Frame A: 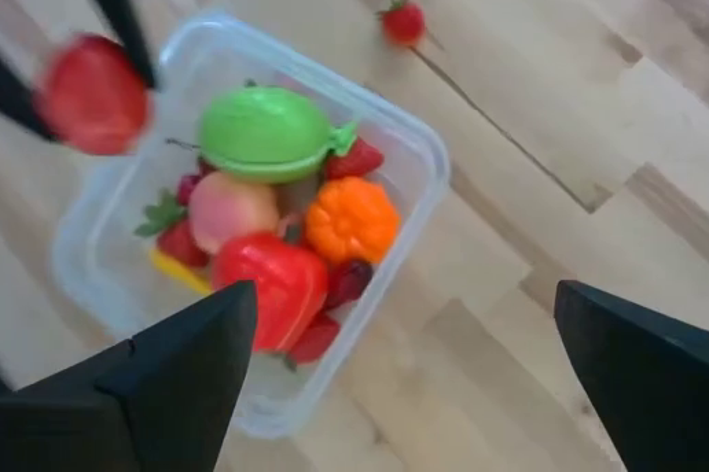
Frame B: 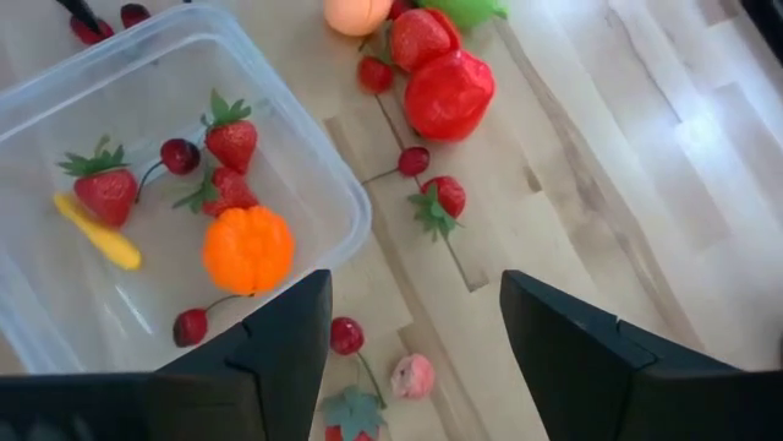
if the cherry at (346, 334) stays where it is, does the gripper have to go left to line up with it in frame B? Yep
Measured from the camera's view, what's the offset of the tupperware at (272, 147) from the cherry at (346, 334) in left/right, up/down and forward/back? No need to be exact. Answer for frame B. Left: 2 in, up: 5 in, forward: 2 in
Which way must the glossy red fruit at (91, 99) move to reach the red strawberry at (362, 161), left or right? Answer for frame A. Right
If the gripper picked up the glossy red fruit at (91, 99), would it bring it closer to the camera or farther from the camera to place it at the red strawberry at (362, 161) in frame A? Farther
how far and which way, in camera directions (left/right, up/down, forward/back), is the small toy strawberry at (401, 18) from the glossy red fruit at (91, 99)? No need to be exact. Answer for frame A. Right: 5 in, up: 3 in, forward: 4 in
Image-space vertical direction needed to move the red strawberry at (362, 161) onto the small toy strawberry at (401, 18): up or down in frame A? Up
